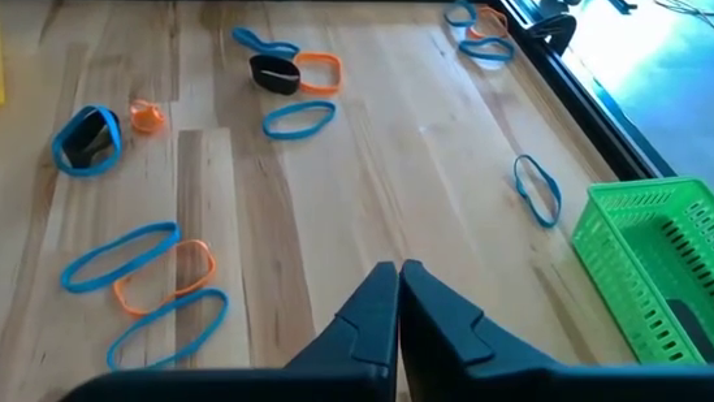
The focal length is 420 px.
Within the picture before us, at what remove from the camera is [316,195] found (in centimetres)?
34.9

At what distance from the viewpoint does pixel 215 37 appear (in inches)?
18.17

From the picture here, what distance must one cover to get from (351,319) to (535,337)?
27.3cm

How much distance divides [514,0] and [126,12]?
1.575 feet

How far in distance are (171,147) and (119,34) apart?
178mm

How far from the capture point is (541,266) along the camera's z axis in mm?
336

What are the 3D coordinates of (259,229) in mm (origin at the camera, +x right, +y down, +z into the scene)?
(-74, 22, 321)

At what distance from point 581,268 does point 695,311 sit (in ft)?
0.290

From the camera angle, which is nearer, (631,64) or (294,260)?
(294,260)

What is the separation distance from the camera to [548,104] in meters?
0.469

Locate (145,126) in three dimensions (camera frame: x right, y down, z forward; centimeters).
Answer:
(-18.2, -6.4, 36.4)

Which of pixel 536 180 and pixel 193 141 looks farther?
pixel 536 180

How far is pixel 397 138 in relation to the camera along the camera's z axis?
15.87 inches

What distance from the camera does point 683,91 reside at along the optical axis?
2.121m

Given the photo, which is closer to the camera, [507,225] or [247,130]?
[507,225]

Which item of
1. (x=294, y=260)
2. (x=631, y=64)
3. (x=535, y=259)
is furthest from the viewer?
(x=631, y=64)

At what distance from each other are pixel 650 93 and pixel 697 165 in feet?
1.609

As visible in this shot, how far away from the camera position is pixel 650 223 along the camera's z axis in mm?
368

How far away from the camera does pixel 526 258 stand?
33.9cm

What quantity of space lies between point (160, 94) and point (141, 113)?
42mm

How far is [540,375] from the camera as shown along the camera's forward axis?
39 mm

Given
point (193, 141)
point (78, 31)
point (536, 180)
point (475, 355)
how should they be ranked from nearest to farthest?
point (475, 355) → point (193, 141) → point (536, 180) → point (78, 31)

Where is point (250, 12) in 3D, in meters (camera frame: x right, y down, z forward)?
(-0.126, -0.222, 0.500)
